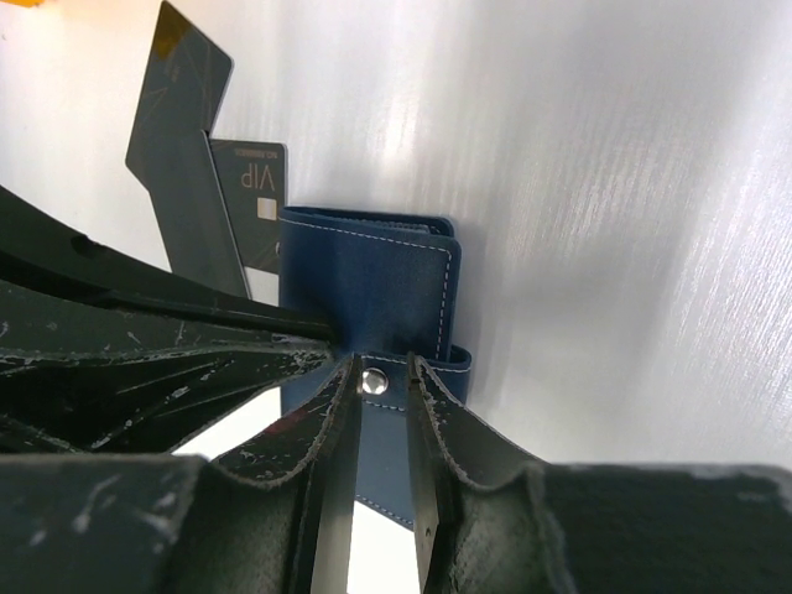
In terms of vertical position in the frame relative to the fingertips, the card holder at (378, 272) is further up.
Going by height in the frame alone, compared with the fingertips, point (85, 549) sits lower.
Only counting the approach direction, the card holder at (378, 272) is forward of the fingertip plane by 31mm.
